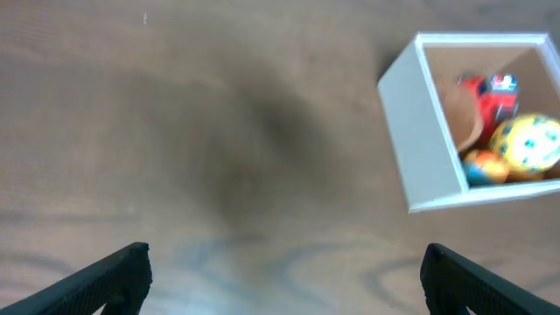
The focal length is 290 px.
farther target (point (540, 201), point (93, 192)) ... point (540, 201)
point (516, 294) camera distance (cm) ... 6
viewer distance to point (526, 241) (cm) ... 37
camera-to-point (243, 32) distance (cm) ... 41
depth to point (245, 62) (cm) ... 40
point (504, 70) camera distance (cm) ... 40
